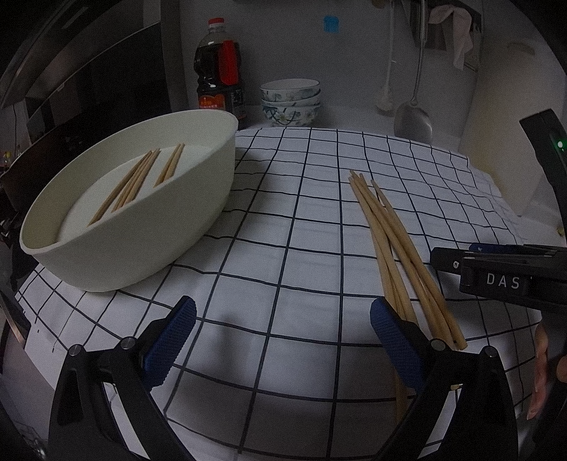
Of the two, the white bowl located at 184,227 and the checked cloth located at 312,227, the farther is the checked cloth.
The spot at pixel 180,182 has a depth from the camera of 12 cm.
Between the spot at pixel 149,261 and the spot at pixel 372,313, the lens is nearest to the spot at pixel 372,313.
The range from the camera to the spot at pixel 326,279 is 16 cm.
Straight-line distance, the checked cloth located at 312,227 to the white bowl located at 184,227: 11 cm.
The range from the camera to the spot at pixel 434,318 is 13 cm.
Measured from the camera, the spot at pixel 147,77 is 31 cm away.
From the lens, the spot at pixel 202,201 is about 15 cm away.
